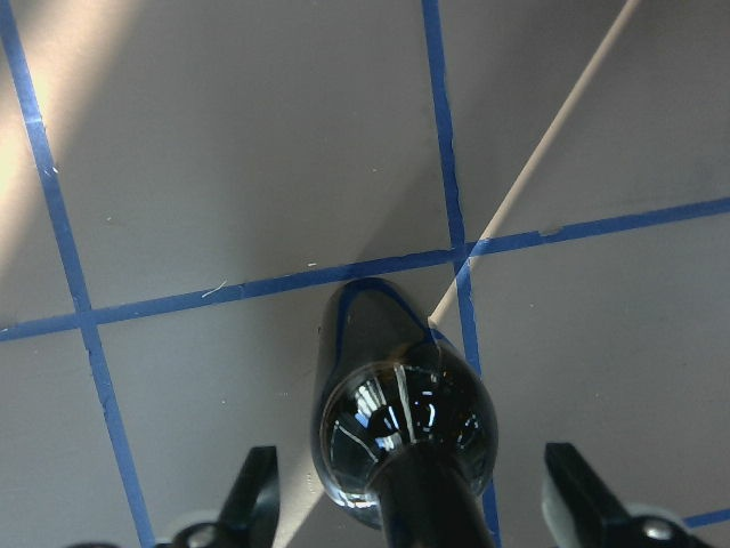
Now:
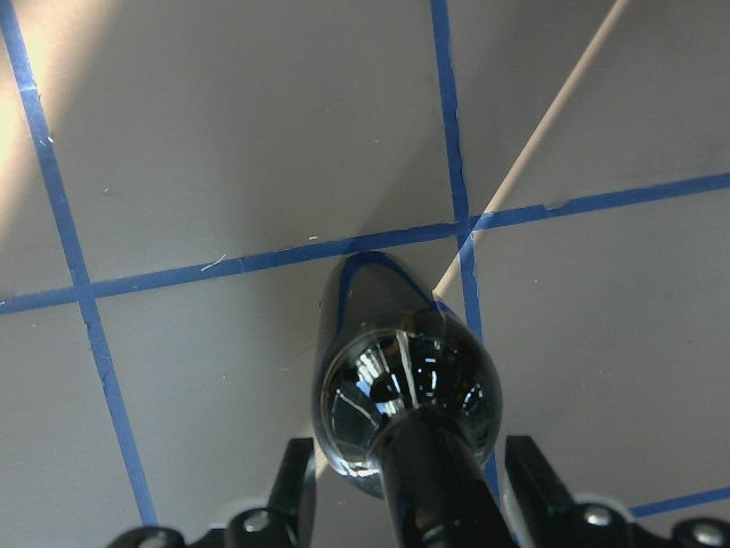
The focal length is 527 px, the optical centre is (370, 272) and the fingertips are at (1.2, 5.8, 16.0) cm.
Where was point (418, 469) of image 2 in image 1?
[414, 504]
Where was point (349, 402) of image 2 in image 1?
[348, 434]
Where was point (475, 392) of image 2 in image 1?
[471, 423]
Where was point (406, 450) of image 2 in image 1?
[404, 484]
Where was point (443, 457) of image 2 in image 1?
[439, 491]
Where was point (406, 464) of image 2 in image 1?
[403, 498]
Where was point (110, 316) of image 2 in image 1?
[111, 343]
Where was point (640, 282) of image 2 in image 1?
[635, 307]
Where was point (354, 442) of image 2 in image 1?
[353, 474]
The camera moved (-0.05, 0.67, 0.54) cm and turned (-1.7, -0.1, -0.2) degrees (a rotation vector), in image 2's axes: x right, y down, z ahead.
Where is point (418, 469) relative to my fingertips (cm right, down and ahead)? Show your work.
Same point in image 1: (414, 504)
Lens distortion: small
Without the rotation = (414, 504) rotated by (1.7, 0.1, 0.2) degrees = (414, 486)
Shift in y = 486 - 469 = 17 px
Pixels from centre = 486 - 272 = 214 px
Depth = (focal length * move down - pixels from centre * move ahead) / shift = (527 * 0.67 - 214 * 0.54) / 17 = (353.09 - 115.56) / 17 = 237.53 / 17 = 14.0 cm
Right of the camera = (x - centre x) * depth / focal length = (418 - 370) * 14.0 / 527 = 1.3 cm
Down from the camera = (y - centre y) * depth / focal length = (469 - 272) * 14.0 / 527 = 5.2 cm
Offset = (right, down, depth) - fingertips = (1.3, 5.2, 14.0) - (1.2, 5.8, 16.0) = (0.1, -0.6, -2.0) cm
Is that point where the fingertips would close? yes
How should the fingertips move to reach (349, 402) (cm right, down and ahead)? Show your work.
Same point in image 1: (348, 434)
Lens distortion: small
Without the rotation = (348, 434) rotated by (1.7, 0.1, 0.2) degrees = (349, 417)
Shift in y = 417 - 402 = 15 px
Pixels from centre = 417 - 272 = 145 px
Depth = (focal length * move down - pixels from centre * move ahead) / shift = (527 * 0.67 - 145 * 0.54) / 15 = (353.09 - 78.3) / 15 = 274.79 / 15 = 18.3 cm
Right of the camera = (x - centre x) * depth / focal length = (349 - 370) * 18.3 / 527 = -0.7 cm
Down from the camera = (y - centre y) * depth / focal length = (402 - 272) * 18.3 / 527 = 4.5 cm
Offset = (right, down, depth) - fingertips = (-0.7, 4.5, 18.3) - (1.2, 5.8, 16.0) = (-1.9, -1.3, 2.3) cm
Is that point where the fingertips would close? no
